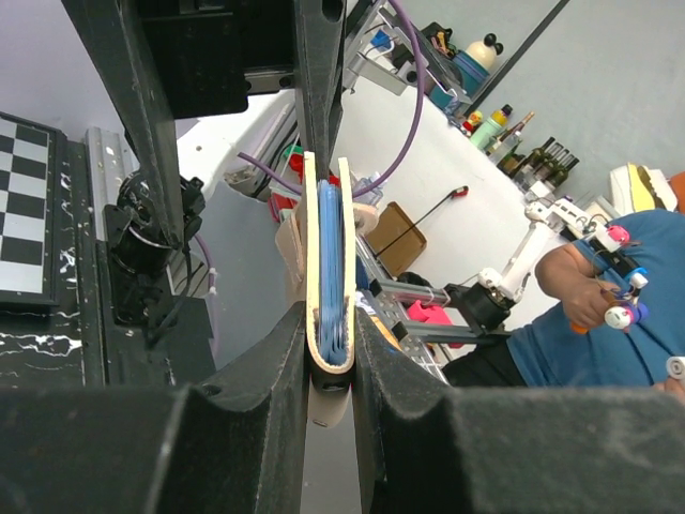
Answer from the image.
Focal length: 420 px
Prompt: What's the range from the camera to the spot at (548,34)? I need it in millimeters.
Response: 2525 millimeters

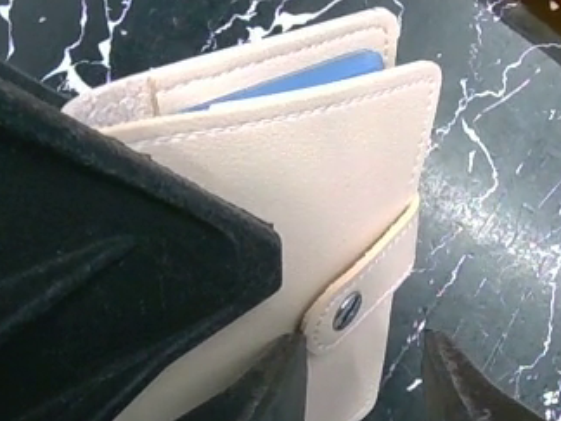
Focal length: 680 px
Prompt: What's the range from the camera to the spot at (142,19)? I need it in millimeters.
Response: 347 millimeters

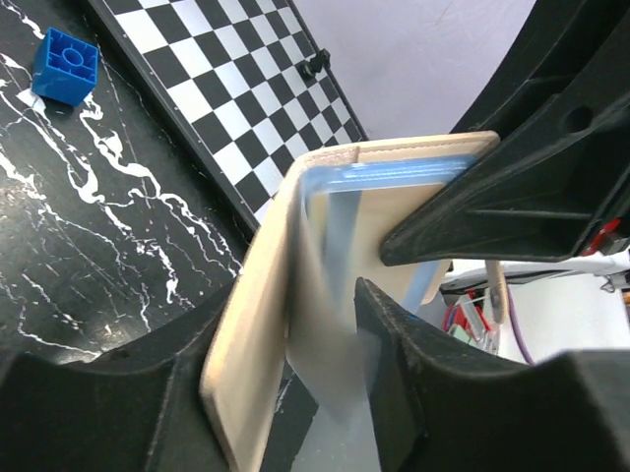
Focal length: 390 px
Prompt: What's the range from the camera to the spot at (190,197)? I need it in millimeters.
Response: 371 millimeters

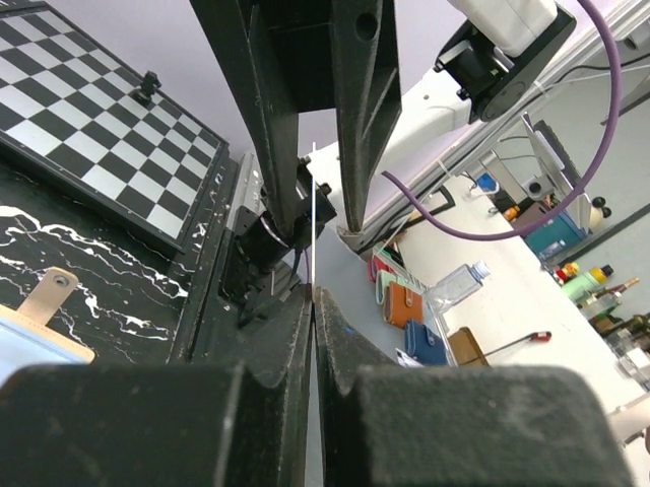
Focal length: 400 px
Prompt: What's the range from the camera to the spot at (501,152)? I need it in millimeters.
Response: 762 millimeters

